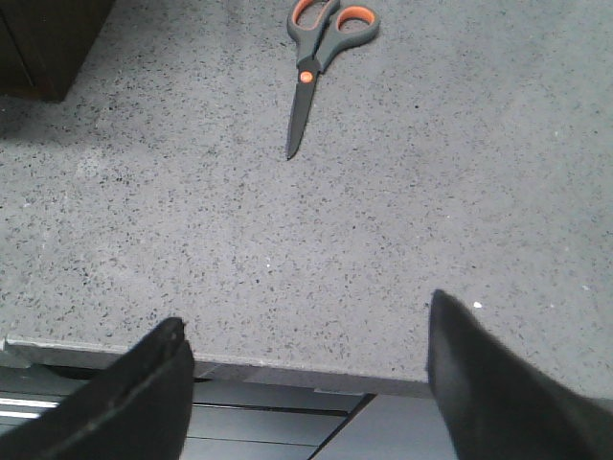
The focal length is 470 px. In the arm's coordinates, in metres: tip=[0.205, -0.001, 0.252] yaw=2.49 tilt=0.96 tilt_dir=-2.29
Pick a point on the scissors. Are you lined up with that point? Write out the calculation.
Scissors: pixel (322, 40)
Spot straight below the gripper: (290, 448)
Gap right in the image ≈ 0.025 m
Gap up in the image ≈ 0.316 m
Image right, in the arm's axes = (cos(yaw), sin(yaw)) = (cos(2.49), sin(2.49)) = (-0.795, 0.606)
Image up, in the arm's axes = (-sin(yaw), cos(yaw)) = (-0.606, -0.795)
Move = gap right × image right + gap up × image up = 0.025 × (-0.795, 0.606) + 0.316 × (-0.606, -0.795) = (-0.211, -0.236) m
Goal = tip + move = (0.205, -0.001) + (-0.211, -0.236) = (-0.006, -0.237) m
Distance to move = √((-0.211)² + (-0.236)²) = 0.317 m
Lined up (within 0.02 m)? 0.317 ≥ 0.02, so no
